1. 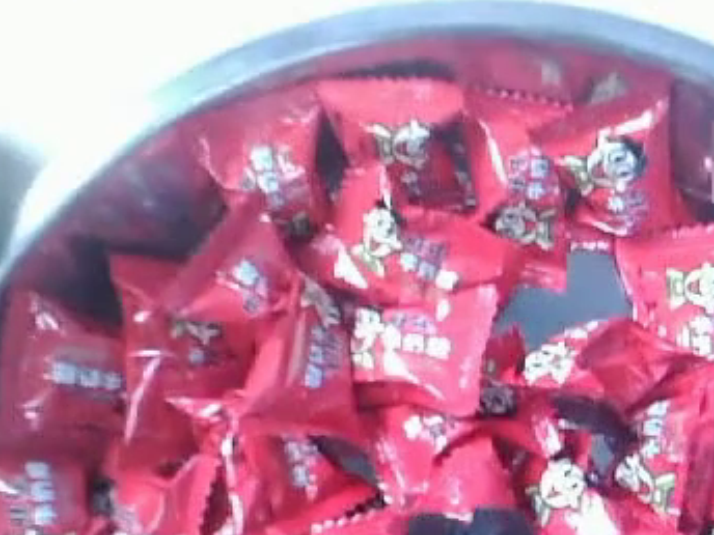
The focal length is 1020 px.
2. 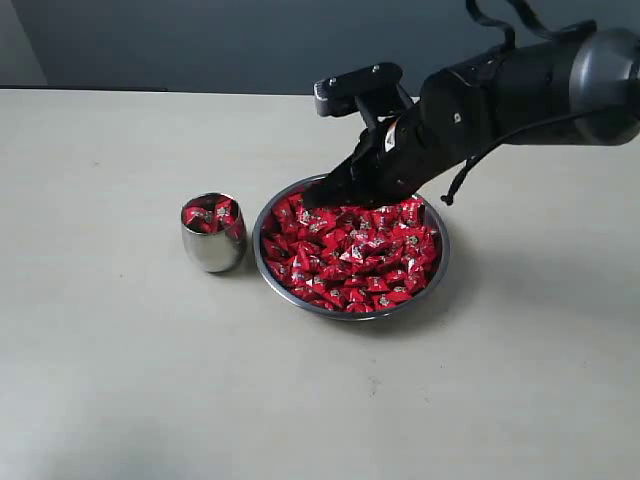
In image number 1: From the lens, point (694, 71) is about 20.2 centimeters away.
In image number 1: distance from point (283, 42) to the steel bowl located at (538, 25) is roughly 5.2 centimeters
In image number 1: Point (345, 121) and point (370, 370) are 5.3 centimeters apart.
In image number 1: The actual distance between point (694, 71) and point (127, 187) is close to 11.7 centimeters.
